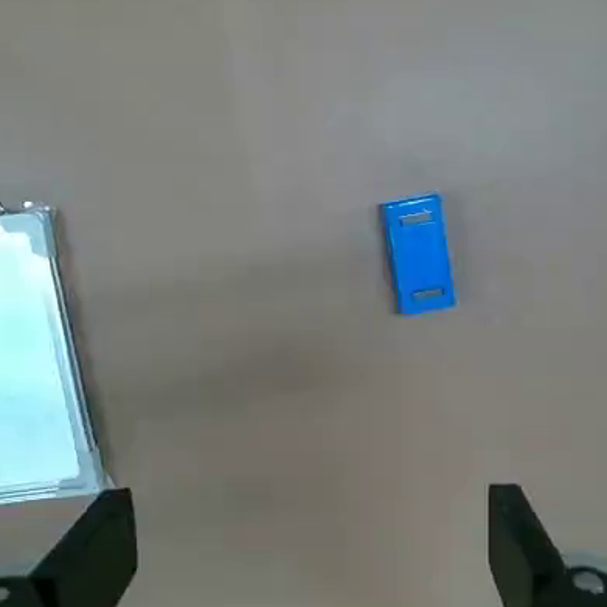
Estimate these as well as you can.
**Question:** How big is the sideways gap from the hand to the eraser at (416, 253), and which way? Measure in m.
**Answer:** 0.070 to the right

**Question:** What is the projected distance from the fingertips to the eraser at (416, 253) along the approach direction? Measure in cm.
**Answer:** 41.5

